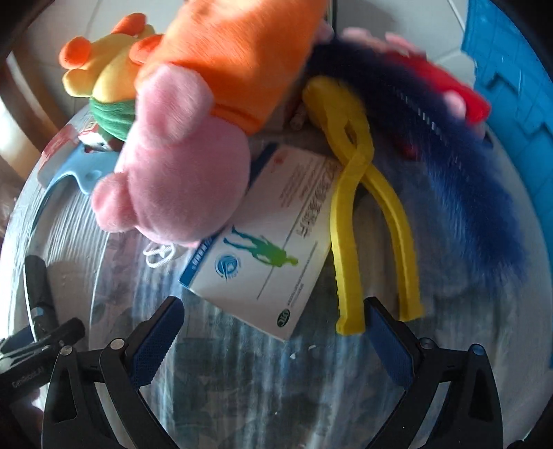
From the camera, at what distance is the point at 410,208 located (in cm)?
17.1

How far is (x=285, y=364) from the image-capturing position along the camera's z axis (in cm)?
13.3

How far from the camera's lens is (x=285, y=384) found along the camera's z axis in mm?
126

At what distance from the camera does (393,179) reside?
0.596 feet

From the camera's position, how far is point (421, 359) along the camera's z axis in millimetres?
59

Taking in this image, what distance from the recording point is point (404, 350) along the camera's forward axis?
0.067 meters

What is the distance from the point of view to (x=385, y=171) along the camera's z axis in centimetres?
18.5

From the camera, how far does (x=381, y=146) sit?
19.6cm
